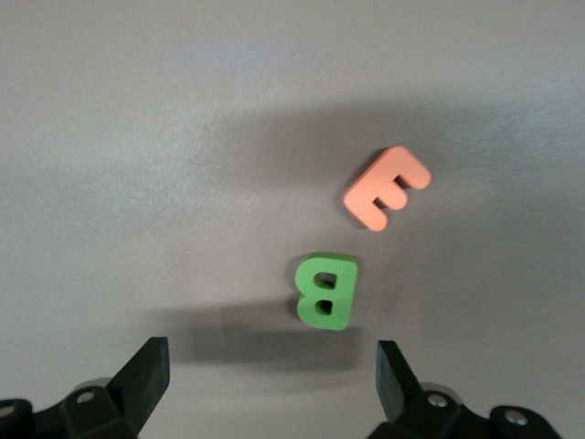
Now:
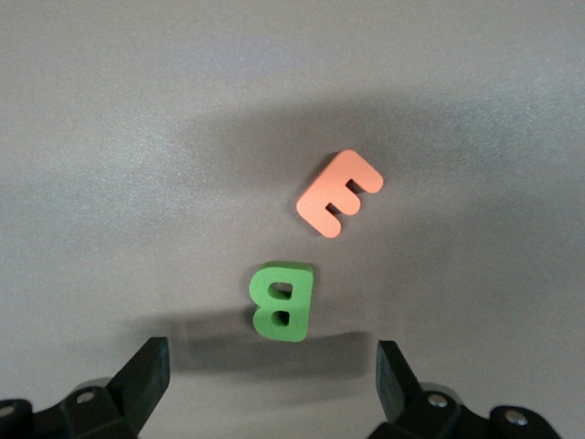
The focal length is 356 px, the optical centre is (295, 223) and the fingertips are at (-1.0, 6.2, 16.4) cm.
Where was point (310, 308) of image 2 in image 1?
[353, 298]
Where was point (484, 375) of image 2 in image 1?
[519, 372]
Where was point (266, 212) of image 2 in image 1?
[313, 204]
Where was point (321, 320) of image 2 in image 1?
[362, 310]
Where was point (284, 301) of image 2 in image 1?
[328, 291]
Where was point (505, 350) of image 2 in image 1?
[540, 348]
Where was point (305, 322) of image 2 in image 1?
[347, 312]
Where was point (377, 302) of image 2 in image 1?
[417, 295]
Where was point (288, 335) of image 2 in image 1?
[330, 323]
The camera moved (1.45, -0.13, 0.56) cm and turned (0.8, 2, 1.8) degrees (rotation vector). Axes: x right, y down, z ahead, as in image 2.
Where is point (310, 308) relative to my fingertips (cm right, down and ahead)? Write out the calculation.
Same point in image 1: (353, 298)
Lens distortion: small
Without the rotation = (353, 298) rotated by (-0.8, -2, -1.8) degrees = (343, 301)
Parallax in x = 343 − 310 = 33 px
Pixels from centre = 343 − 295 = 48 px
Depth = (focal length × move right − pixels from centre × move ahead) / parallax = (356 × 1.45 − 48 × 0.56) / 33 = (516.2 − 26.88) / 33 = 489.32 / 33 = 14.8 cm
Right of the camera = (x − centre x) × depth / focal length = (310 − 295) × 14.8 / 356 = 0.6 cm
Down from the camera = (y − centre y) × depth / focal length = (308 − 223) × 14.8 / 356 = 3.5 cm
From the fingertips = (right, down, depth) − fingertips = (0.6, 3.5, 14.8) − (-1.0, 6.2, 16.4) = (1.6, -2.7, -1.6) cm
Between the fingers? no
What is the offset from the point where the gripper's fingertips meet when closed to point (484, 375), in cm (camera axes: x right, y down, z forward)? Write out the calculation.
Same point in image 1: (519, 372)
Lens distortion: small
Without the rotation = (519, 372) rotated by (-0.8, -2, -1.8) degrees = (508, 368)
Parallax in x = 508 − 484 = 24 px
Pixels from centre = 508 − 295 = 213 px
Depth = (focal length × move right − pixels from centre × move ahead) / parallax = (356 × 1.45 − 213 × 0.56) / 24 = (516.2 − 119.28) / 24 = 396.92 / 24 = 16.5 cm
Right of the camera ≈ 8.9 cm
Down from the camera ≈ 7.1 cm
From the fingertips = (right, down, depth) − fingertips = (8.9, 7.1, 16.5) − (-1.0, 6.2, 16.4) = (9.9, 0.9, 0.1) cm
Between the fingers? no
